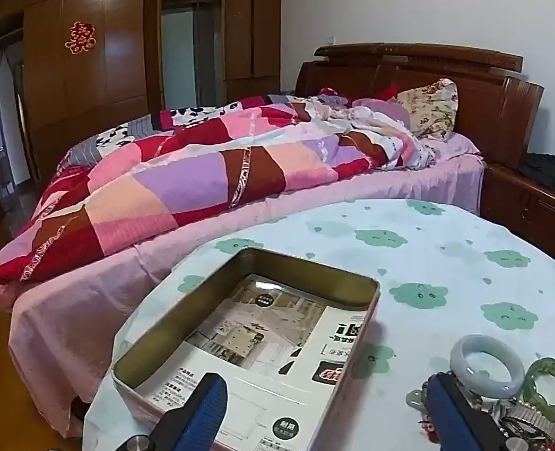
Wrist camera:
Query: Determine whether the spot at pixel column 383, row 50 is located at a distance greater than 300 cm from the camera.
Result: No.
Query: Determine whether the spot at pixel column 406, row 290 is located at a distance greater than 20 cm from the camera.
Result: Yes.
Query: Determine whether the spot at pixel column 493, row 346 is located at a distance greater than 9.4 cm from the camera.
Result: Yes.
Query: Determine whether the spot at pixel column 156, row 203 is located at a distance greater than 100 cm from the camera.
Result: No.
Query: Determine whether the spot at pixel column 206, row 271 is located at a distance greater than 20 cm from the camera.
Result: Yes.
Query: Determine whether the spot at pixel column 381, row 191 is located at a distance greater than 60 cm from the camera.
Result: Yes.
